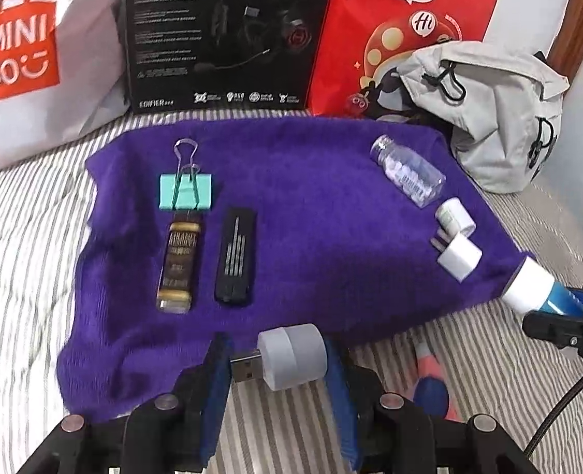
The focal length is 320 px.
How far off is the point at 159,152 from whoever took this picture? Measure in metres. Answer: 0.257 m
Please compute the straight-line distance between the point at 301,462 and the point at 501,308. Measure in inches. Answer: 8.6 in
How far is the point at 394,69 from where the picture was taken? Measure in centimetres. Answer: 33.0 cm
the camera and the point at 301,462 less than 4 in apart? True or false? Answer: false
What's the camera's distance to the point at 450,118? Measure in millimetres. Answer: 301 mm
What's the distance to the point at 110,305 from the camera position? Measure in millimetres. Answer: 152 mm
